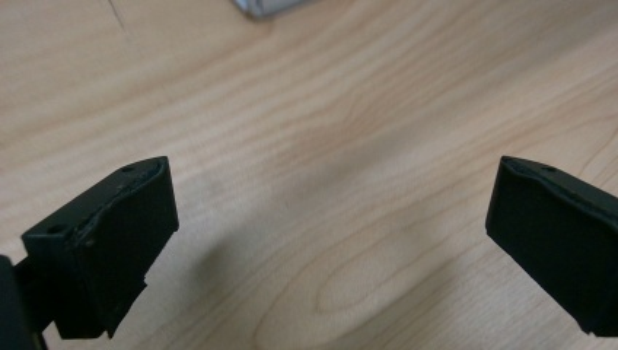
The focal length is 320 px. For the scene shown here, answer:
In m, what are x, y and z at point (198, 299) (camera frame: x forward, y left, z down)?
(0.102, 0.035, 0.041)

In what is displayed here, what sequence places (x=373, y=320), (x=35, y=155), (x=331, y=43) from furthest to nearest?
(x=331, y=43)
(x=35, y=155)
(x=373, y=320)

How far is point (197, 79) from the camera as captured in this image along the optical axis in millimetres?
147

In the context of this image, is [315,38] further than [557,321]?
Yes

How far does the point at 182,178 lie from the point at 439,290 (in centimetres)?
10.2

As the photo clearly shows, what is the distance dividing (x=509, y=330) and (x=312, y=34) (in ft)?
0.497

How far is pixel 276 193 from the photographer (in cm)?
12.1

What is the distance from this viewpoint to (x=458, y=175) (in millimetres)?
127

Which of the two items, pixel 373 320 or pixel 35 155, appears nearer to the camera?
pixel 373 320

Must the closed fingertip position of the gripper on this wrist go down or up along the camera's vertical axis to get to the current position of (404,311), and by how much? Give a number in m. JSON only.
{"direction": "down", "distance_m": 0.038}

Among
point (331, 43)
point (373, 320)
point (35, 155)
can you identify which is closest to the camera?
point (373, 320)

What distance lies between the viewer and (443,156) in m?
0.131

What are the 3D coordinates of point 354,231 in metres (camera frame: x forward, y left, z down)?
(0.115, -0.017, 0.021)

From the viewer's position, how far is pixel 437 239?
11.4 centimetres

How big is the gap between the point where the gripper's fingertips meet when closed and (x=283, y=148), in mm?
33

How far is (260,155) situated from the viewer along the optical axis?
5.08 inches

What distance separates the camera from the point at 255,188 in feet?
0.400

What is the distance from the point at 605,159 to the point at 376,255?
0.111 meters

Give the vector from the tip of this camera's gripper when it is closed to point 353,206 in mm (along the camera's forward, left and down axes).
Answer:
(7, -7, 5)

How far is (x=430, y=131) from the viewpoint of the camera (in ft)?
0.448

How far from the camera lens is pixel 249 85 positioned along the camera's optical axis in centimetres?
14.6

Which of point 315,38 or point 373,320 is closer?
point 373,320

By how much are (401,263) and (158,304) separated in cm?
8.2

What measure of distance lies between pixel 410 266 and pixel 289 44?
11.8 cm

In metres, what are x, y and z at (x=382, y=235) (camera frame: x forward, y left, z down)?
(0.115, -0.027, 0.022)

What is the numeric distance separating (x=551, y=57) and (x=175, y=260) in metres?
0.201

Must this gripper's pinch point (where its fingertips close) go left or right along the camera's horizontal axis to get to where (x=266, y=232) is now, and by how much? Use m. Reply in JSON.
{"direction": "left", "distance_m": 0.026}
